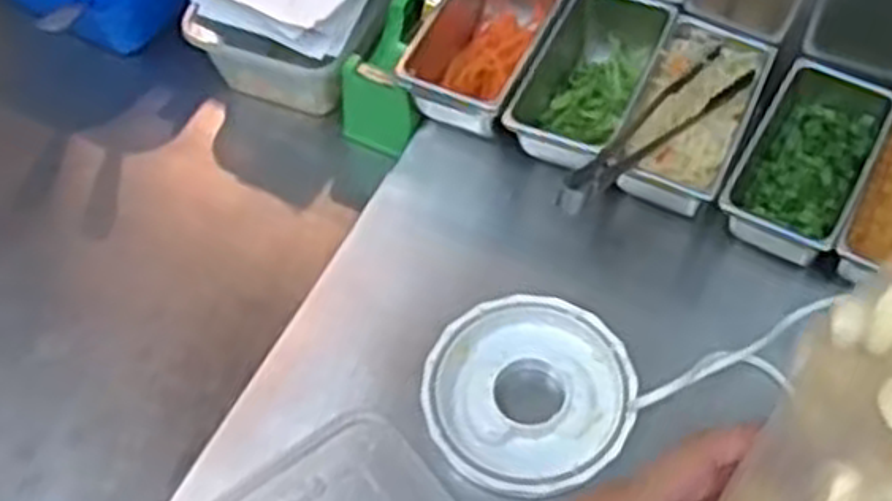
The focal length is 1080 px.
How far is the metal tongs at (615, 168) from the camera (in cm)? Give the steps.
Opposite edges: (569, 213), (749, 69)
True span ≈ 14.5 cm
Apparent span = √((749 - 569)² + (213 - 69)²) = 231 px
Distance from the camera = focal length · true span / apparent span = 1080 · 14.5 / 231 = 67.8 cm
